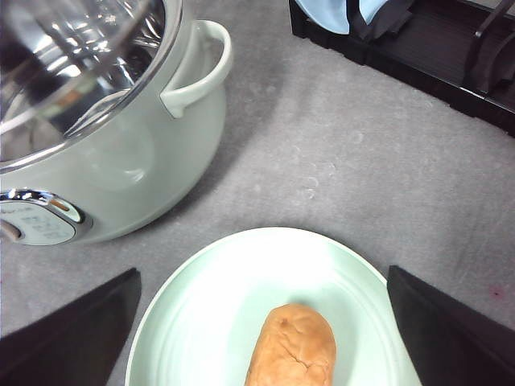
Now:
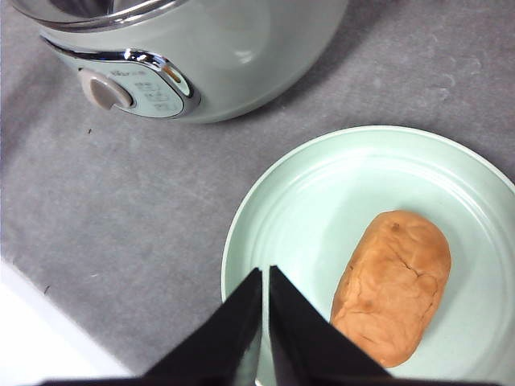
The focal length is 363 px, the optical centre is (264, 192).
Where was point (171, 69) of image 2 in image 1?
[59, 201]
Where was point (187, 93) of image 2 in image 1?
[77, 219]
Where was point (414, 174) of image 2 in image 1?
[298, 266]
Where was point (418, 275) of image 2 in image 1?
[307, 366]
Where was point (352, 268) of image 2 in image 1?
[250, 372]
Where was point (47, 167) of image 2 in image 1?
out of view
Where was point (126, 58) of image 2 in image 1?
[11, 198]
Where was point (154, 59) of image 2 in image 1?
[40, 195]
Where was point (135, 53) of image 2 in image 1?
[20, 192]
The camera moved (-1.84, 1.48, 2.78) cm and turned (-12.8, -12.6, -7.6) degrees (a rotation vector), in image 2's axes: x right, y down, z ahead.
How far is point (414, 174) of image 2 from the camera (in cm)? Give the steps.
In image 1: (298, 266)
Lens distortion: small
With the camera's turn undone = (298, 266) rotated by (12.8, 12.6, 7.6) degrees = (375, 195)
Parallax in x = 375 - 414 = -39 px
Pixels from centre = 375 - 264 = 111 px
Depth = (focal length × move right - pixels from centre × move ahead) / parallax = (363 × (-1.84) - 111 × 2.78) / (-39) = (-667.92 - 308.58) / (-39) = -976.5 / (-39) = 25.0 cm
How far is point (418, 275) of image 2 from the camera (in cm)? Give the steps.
In image 1: (307, 366)
Lens distortion: small
With the camera's turn undone = (307, 366) rotated by (12.8, 12.6, 7.6) degrees = (367, 289)
Parallax in x = 367 - 418 = -51 px
Pixels from centre = 367 - 264 = 103 px
Depth = (focal length × move right - pixels from centre × move ahead) / parallax = (363 × (-1.84) - 103 × 2.78) / (-51) = (-667.92 - 286.34) / (-51) = -954.26 / (-51) = 18.7 cm
